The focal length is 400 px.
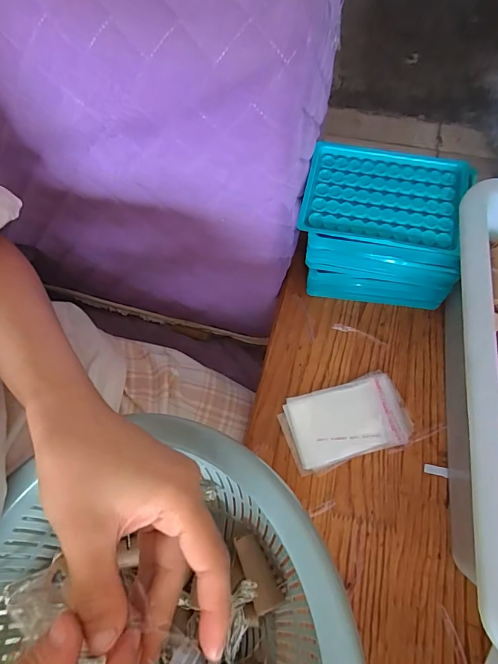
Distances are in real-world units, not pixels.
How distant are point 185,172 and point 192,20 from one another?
9.6 cm

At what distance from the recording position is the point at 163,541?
19.0 centimetres

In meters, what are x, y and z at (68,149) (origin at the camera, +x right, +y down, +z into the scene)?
(-0.144, -0.146, 0.326)

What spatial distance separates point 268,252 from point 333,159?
0.320 ft

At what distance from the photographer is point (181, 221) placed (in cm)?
35.7

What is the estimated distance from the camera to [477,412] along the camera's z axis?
271mm

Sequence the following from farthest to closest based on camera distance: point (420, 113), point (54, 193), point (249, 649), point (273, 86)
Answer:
1. point (420, 113)
2. point (54, 193)
3. point (249, 649)
4. point (273, 86)

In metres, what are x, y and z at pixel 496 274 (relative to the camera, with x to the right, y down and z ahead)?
(0.191, -0.045, 0.306)

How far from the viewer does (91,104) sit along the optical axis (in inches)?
11.25

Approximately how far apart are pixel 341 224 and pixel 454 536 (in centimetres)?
27.0

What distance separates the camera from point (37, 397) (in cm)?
20.7

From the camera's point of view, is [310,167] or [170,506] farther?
[310,167]

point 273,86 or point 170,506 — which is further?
point 273,86

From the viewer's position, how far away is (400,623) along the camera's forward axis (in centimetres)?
30.6

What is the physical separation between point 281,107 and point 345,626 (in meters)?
0.287

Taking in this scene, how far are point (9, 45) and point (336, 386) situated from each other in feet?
1.169

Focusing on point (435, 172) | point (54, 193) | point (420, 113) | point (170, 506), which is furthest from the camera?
point (420, 113)

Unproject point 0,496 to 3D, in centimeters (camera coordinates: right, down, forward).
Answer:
(-16.2, 10.8, 26.7)

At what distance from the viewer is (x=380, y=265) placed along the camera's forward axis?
0.342m

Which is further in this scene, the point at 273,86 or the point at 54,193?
the point at 54,193

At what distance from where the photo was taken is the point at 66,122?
305 mm

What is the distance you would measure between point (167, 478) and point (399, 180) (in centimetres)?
29.5

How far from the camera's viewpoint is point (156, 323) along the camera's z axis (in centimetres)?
53.0
